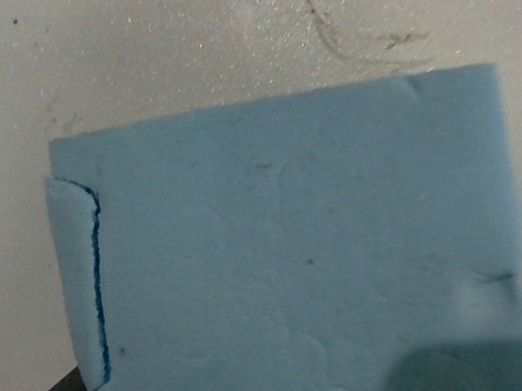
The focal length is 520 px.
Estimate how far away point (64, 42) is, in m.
0.14
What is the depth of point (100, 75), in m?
0.14
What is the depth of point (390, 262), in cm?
6.3
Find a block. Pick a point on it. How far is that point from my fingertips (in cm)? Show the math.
Where the fingertips would meet: at (350, 319), depth ≈ 10.0 cm
Block: at (296, 315), depth ≈ 6.4 cm
Forward = object depth - fingertip depth = 6.4 - 10.0 = -3.6 cm
Right of the fingertips ≈ -1.0 cm
Down from the fingertips ≈ -0.9 cm
Distance = sqrt(forward^2 + right^2 + down^2) = sqrt((-3.6)^2 + (-1.0)^2 + (-0.9)^2) = 3.8 cm
